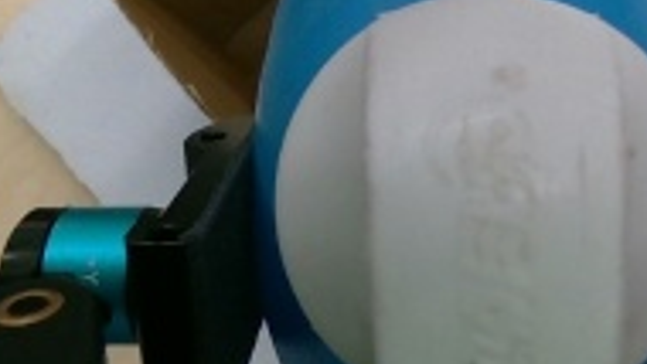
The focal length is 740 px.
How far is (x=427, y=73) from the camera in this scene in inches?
2.51

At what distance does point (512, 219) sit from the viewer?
0.195ft

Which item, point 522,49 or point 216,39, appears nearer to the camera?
point 522,49

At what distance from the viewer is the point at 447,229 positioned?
2.38 inches

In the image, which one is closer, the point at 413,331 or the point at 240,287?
the point at 413,331

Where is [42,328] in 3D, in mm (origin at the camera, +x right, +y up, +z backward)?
(-25, -13, -69)

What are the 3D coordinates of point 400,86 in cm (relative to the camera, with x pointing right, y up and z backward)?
(0.7, 0.8, -6.4)

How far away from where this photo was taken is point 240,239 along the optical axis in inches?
3.53

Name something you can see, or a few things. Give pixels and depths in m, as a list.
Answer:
- blue detergent bottle (478,205): 0.060 m

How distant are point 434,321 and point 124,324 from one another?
3.7 cm

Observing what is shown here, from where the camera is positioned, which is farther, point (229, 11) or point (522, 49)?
point (229, 11)

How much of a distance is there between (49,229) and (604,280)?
0.059m

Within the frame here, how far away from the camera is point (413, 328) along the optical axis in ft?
0.204

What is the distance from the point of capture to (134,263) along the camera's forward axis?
7.7 centimetres

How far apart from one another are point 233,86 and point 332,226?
0.947 ft

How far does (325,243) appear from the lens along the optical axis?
72mm

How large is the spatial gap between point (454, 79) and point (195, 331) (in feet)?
0.124

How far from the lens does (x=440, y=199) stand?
60 millimetres
